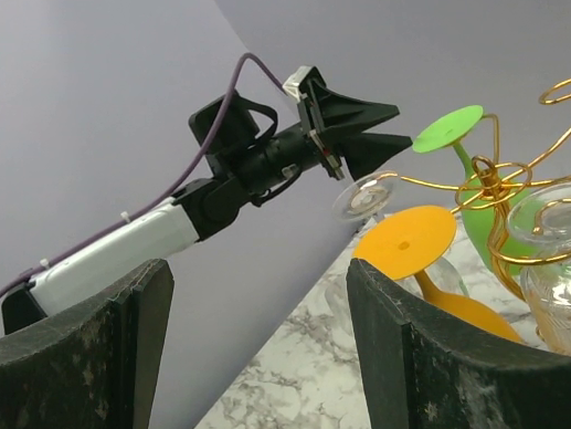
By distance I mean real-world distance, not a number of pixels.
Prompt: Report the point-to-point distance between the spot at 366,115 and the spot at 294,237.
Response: 614 millimetres.

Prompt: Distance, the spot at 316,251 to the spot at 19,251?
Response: 642 millimetres.

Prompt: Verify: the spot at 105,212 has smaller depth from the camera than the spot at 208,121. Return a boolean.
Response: False

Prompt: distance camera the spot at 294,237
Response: 1046 millimetres.

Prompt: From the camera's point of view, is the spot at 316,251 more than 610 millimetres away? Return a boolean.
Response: True

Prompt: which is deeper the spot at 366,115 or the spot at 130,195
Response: The spot at 130,195.

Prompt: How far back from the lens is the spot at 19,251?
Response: 718 millimetres.

